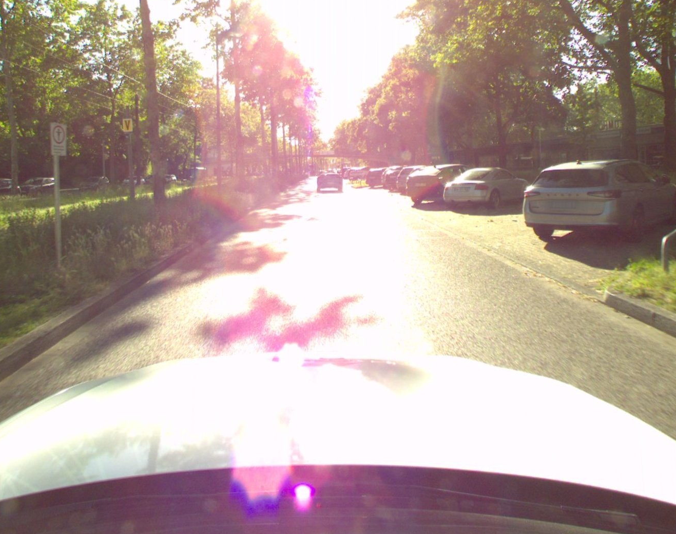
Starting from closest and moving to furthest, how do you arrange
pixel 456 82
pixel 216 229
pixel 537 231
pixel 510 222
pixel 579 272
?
pixel 579 272, pixel 537 231, pixel 216 229, pixel 510 222, pixel 456 82

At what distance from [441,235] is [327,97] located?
48.6 m

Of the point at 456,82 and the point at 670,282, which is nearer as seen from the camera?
the point at 670,282

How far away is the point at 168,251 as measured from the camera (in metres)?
8.51

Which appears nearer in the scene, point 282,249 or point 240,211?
point 282,249

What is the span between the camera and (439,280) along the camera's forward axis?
22.9 ft

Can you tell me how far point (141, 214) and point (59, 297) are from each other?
5087mm

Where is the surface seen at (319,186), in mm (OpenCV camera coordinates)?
(-1340, -5238, 32405)

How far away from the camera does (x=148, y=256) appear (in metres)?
7.68

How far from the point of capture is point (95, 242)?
8613mm

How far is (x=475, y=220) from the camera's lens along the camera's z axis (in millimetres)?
13907

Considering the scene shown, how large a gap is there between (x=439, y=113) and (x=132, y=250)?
25305 millimetres

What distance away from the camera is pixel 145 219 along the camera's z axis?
9.06 m

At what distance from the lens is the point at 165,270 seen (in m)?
7.74

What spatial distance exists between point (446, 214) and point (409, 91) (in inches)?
834

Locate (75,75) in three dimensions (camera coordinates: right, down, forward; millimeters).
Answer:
(-17110, -12018, 29546)

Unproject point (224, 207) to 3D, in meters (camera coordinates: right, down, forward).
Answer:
(-3.38, -1.73, 14.42)

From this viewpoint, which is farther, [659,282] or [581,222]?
[581,222]

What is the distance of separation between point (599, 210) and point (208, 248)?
717 cm

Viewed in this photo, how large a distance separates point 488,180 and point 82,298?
46.1 feet

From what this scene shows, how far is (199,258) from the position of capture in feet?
29.0

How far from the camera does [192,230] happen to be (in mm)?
10464

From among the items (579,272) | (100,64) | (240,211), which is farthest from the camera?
(100,64)
